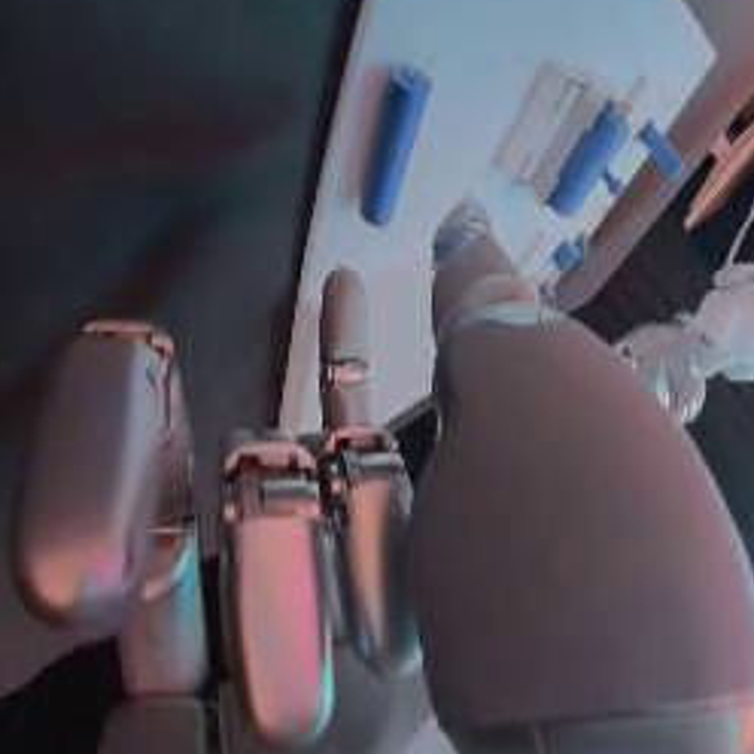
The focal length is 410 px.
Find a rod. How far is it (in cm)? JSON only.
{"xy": [399, 141], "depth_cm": 12.9}
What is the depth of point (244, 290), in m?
0.159
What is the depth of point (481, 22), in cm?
12.8
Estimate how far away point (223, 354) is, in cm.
17.8
